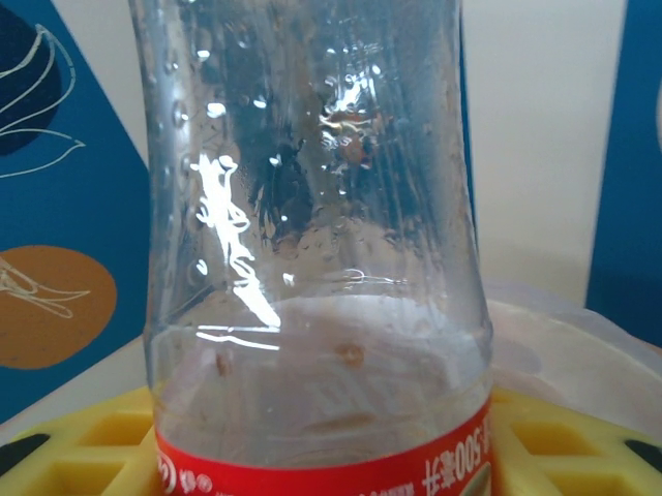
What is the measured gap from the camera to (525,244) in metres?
0.420

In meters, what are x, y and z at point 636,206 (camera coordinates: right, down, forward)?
(0.237, -0.032, 0.310)

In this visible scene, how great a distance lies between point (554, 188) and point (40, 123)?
1.690ft

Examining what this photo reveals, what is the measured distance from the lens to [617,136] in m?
0.296

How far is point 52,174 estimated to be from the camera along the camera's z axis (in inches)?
17.55

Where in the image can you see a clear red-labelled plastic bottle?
(310, 259)

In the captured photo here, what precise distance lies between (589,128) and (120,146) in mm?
478

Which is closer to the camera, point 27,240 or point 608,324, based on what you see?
point 608,324

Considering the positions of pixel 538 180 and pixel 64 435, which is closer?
pixel 64 435

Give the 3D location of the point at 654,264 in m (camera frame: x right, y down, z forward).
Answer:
(0.262, 0.013, 0.325)

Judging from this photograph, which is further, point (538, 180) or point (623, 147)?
point (538, 180)

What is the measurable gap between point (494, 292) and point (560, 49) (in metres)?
0.197

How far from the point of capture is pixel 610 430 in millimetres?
66

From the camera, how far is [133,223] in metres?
0.516

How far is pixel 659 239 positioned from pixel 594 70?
0.139 m

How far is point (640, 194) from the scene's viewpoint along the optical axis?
30.4 centimetres

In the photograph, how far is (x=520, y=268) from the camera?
444 mm

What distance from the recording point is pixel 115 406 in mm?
73
